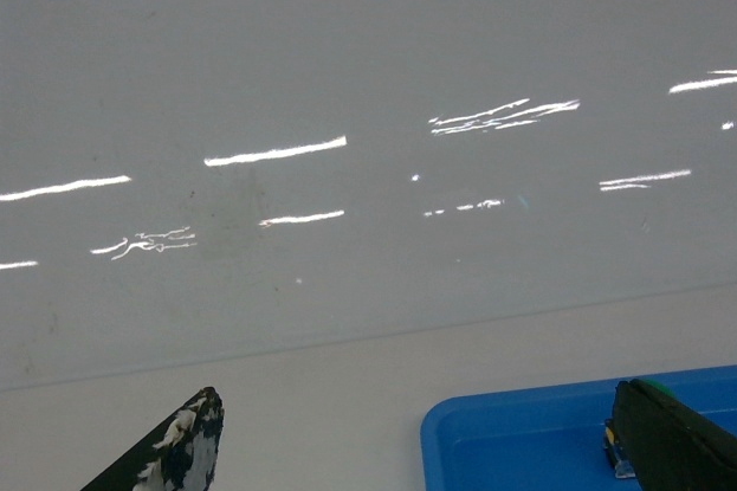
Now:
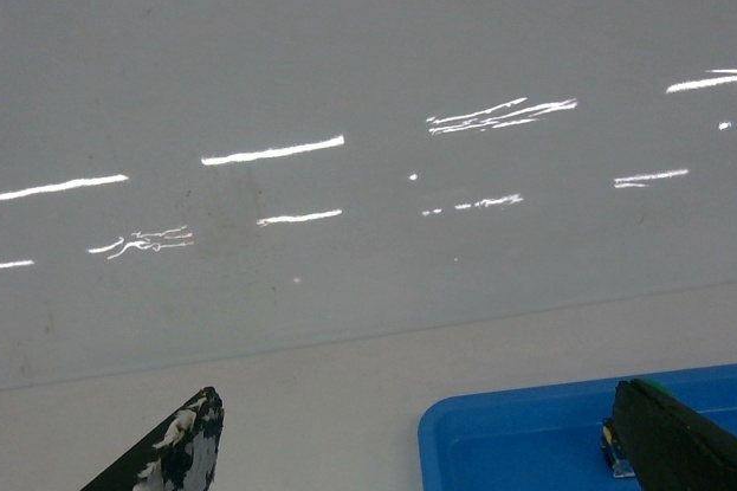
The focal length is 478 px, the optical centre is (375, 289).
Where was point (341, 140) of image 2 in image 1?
[343, 141]
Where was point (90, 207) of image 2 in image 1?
[94, 208]
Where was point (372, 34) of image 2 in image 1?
[374, 36]
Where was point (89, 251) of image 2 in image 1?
[93, 252]
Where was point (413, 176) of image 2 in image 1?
[415, 177]
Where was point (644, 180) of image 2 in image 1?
[646, 181]
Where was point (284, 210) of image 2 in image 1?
[287, 210]
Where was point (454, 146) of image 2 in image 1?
[457, 147]
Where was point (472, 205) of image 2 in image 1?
[474, 206]
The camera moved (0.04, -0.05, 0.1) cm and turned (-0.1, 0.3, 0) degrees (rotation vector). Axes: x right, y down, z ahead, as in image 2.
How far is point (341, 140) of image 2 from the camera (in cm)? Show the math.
In image 1: (343, 141)
Lens distortion: small
With the camera's turn undone = (343, 141) rotated by (0.1, -0.3, 0) degrees = (340, 140)
Disparity in x = 340 - 341 = -1 px, too small to triangulate
Depth: about 49.8 cm
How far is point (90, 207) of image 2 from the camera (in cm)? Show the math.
In image 1: (94, 208)
Lens distortion: small
With the camera's turn undone = (94, 208) rotated by (0.1, -0.3, 0) degrees = (91, 207)
Disparity in x = 91 - 90 = 1 px, too small to triangulate
Depth: about 51.7 cm
